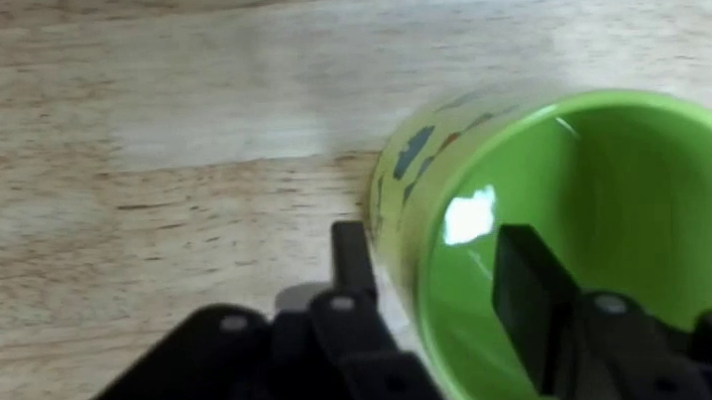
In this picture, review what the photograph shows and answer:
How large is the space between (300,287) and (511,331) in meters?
0.094

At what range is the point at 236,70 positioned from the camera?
24.3 centimetres

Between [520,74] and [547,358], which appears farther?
[520,74]

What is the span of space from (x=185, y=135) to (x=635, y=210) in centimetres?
14.3

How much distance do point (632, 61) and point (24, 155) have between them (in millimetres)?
207

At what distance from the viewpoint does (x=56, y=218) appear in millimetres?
246

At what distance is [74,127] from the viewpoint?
24.1 centimetres

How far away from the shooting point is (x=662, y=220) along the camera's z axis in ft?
0.694

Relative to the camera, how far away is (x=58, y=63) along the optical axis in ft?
0.776

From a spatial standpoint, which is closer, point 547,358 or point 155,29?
point 547,358

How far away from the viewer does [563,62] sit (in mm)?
253

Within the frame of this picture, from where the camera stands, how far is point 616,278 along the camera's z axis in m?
0.230

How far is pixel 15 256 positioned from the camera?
0.247 metres

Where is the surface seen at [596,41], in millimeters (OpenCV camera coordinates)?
(80, -53, 253)

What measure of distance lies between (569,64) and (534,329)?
0.133m

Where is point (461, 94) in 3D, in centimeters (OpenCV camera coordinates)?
(3.5, -3.6, 25.1)

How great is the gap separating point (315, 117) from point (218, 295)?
7.1 centimetres

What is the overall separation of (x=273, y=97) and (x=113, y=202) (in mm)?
65

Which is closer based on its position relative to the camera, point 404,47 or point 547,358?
point 547,358

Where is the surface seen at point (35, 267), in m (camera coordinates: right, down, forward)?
(-0.111, 0.023, 0.249)

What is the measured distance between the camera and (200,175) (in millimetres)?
249
